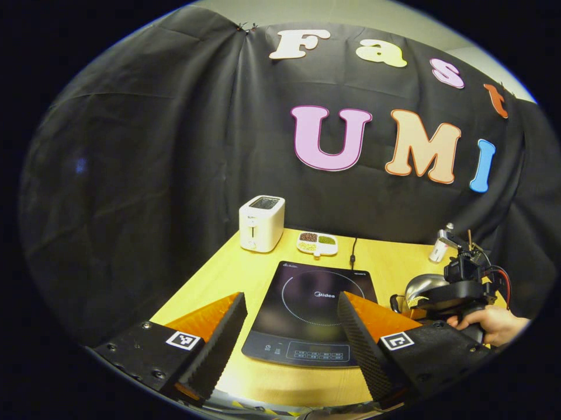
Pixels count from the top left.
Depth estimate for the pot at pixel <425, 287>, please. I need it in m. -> 0.330 metres
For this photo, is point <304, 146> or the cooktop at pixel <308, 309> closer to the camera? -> The cooktop at pixel <308, 309>
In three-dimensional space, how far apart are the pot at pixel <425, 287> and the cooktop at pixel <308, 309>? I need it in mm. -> 309 millimetres
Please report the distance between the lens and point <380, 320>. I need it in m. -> 0.082 metres
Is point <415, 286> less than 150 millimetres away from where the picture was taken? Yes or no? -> No
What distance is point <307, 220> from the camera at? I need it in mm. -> 799 millimetres
